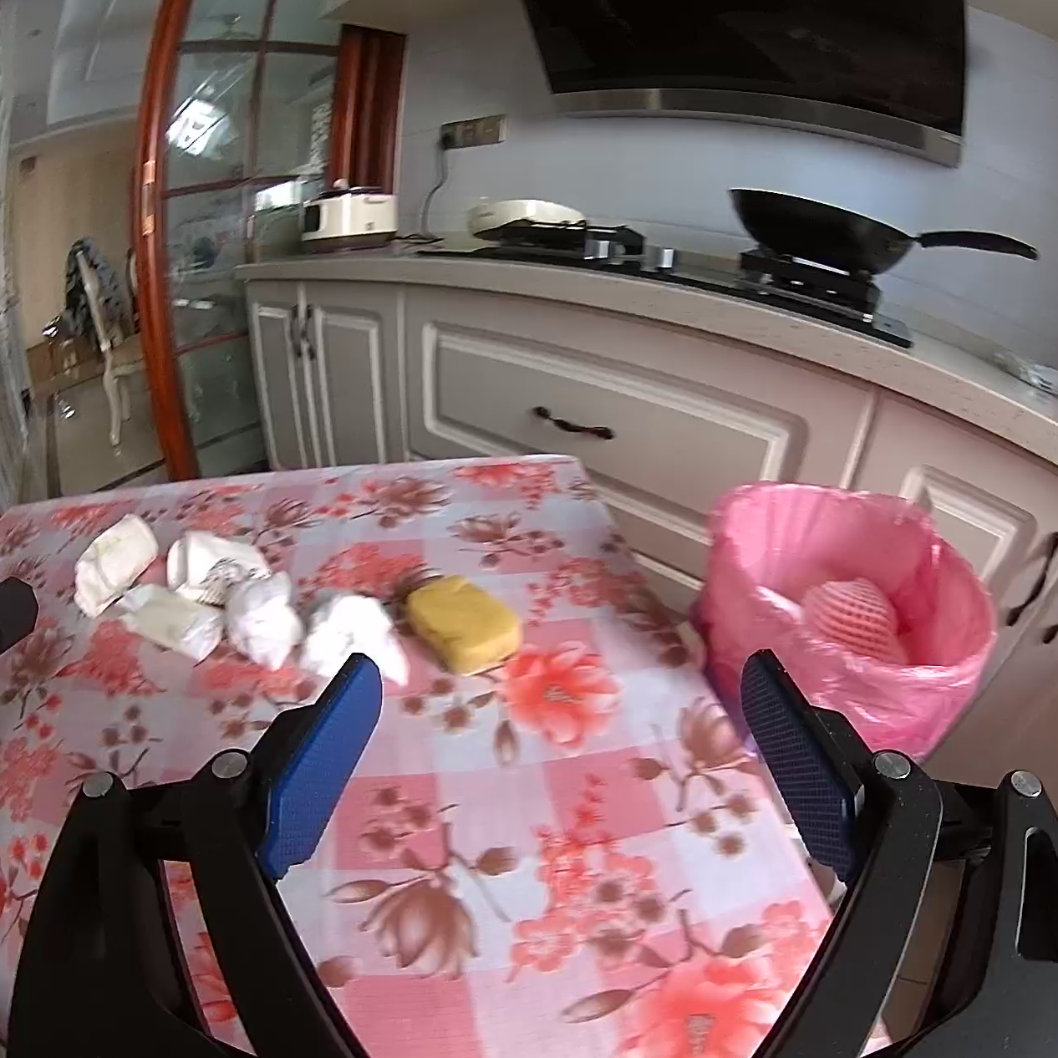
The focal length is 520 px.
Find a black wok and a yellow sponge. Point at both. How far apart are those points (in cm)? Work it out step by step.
Black wok: at (797, 227), depth ≈ 57.1 cm
Yellow sponge: at (472, 631), depth ≈ 30.1 cm
Difference in the image plane ≈ 60.6 cm
Depth difference = 57.1 − 30.1 = 27.0 cm
Total distance = √(difference in the image plane² + depth difference²) = √(60.6² + 27.0²) = 66.3 cm
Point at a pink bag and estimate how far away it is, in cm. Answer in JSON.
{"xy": [778, 536], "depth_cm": 44.0}
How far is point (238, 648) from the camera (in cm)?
29.0
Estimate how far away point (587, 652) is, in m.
0.335
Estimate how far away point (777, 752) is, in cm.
9.1
